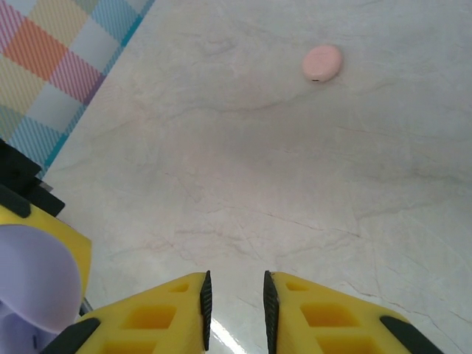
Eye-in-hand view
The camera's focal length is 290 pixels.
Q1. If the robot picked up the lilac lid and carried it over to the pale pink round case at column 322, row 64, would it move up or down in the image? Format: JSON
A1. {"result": "up"}

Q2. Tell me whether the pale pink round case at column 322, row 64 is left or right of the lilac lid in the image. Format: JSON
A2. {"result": "right"}

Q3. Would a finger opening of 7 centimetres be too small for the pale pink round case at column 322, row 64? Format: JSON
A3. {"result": false}

